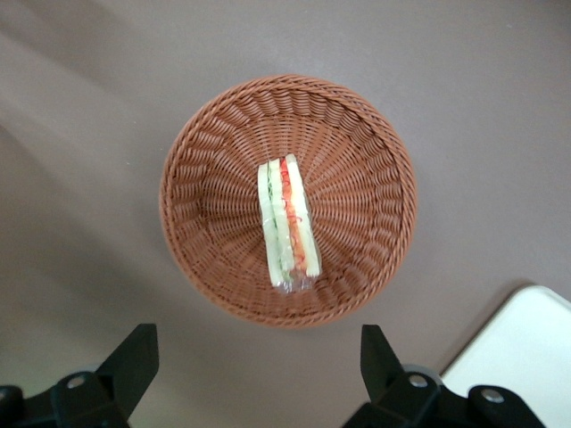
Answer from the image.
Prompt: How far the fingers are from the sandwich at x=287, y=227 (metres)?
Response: 0.196 metres from the fingertips.

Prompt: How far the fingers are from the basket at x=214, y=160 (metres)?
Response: 0.304 metres from the fingertips.

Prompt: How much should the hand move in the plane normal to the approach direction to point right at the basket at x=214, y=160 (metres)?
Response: Move 0.077 metres to the left and 0.078 metres up.

